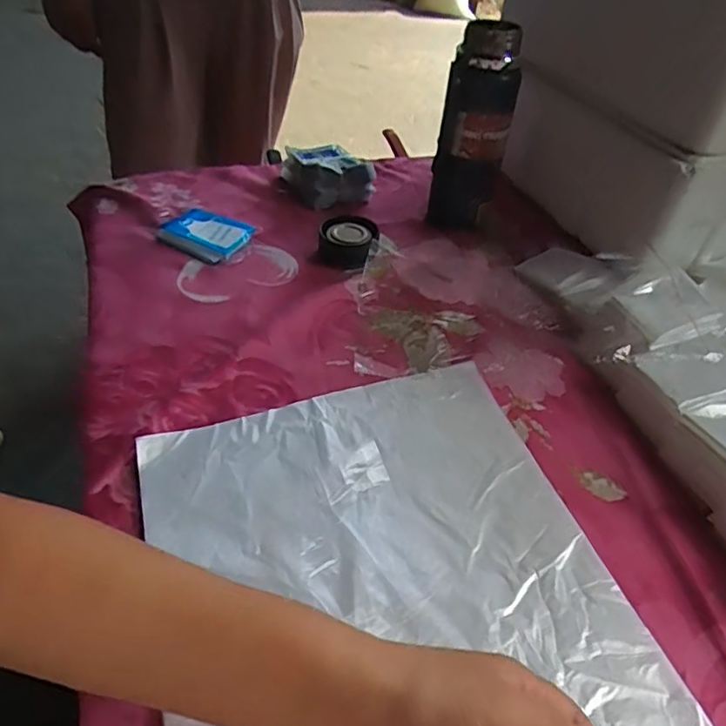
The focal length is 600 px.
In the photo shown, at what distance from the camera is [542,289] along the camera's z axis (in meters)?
0.637

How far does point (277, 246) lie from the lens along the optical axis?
0.677 metres

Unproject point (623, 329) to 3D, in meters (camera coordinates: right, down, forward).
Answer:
(0.239, -0.031, 0.549)

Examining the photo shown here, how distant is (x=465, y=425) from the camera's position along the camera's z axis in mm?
509

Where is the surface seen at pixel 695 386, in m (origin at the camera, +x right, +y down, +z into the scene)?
(0.280, 0.020, 0.502)

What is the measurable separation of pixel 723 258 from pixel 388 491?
46.5cm

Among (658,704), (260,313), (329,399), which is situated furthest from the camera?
(260,313)

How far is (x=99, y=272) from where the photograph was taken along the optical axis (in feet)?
1.982

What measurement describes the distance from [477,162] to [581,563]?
43.3 centimetres

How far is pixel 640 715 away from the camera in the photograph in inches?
13.95

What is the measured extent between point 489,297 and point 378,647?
17.29 inches

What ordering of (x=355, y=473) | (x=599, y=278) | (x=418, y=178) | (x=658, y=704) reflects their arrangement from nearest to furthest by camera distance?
1. (x=658, y=704)
2. (x=355, y=473)
3. (x=599, y=278)
4. (x=418, y=178)

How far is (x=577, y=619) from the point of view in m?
0.394

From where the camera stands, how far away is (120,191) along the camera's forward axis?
2.380 feet

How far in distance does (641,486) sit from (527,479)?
0.095m

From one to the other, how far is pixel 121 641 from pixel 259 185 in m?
0.598

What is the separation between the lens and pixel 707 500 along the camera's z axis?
0.463m

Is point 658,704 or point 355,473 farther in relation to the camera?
point 355,473

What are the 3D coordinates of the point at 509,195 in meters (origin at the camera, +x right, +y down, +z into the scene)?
(0.169, -0.193, 0.690)

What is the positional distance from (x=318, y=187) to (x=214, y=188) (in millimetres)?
128

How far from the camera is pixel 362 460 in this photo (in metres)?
0.463

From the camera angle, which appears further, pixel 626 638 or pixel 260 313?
pixel 260 313

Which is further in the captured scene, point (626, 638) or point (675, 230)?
point (675, 230)
